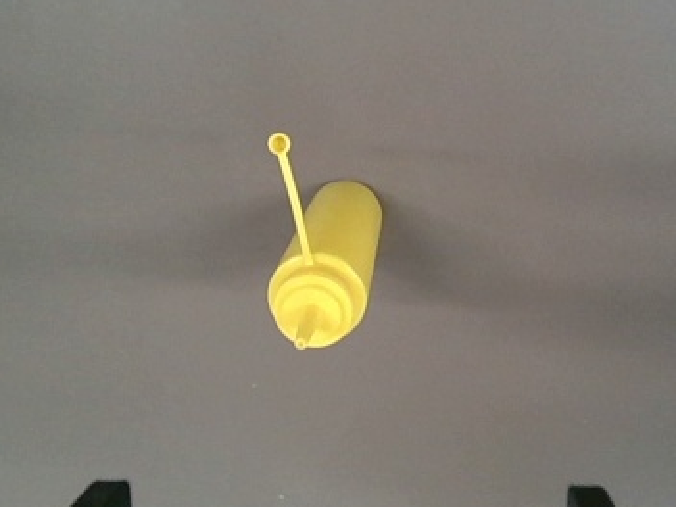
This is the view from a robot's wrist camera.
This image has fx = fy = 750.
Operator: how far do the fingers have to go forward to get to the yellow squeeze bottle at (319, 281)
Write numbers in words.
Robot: Eighteen centimetres.
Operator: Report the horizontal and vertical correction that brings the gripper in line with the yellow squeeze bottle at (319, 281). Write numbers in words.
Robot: Left by three centimetres and up by two centimetres.
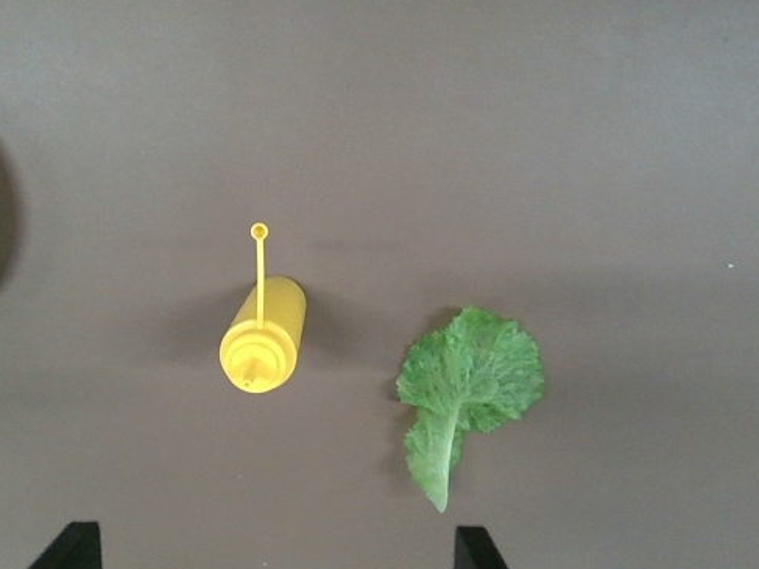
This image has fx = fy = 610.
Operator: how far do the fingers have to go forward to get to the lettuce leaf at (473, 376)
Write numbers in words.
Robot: Thirty-four centimetres.
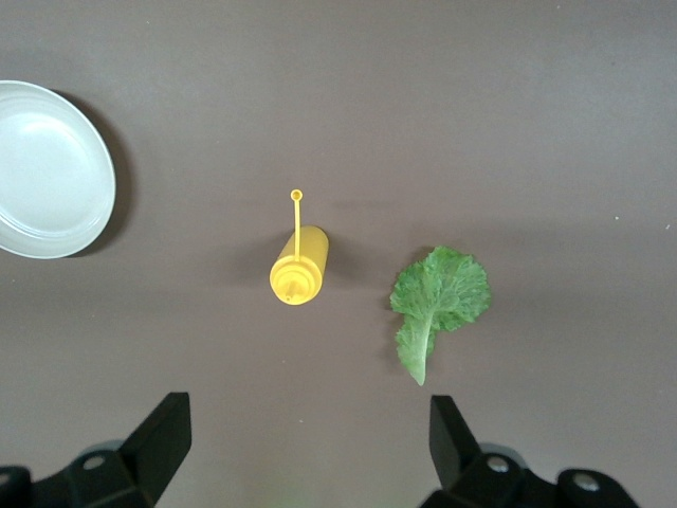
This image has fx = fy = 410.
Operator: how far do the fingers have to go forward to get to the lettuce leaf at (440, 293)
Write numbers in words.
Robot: Thirty-four centimetres.
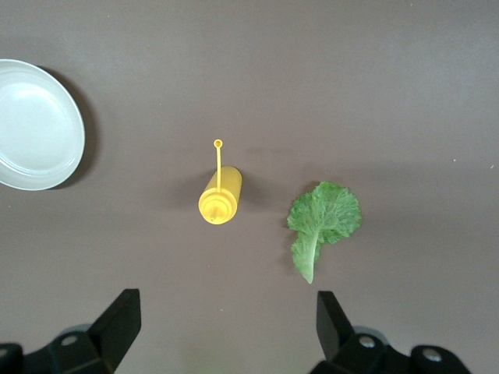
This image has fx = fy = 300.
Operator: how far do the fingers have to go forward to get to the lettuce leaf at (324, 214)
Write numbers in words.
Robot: Thirty-four centimetres.
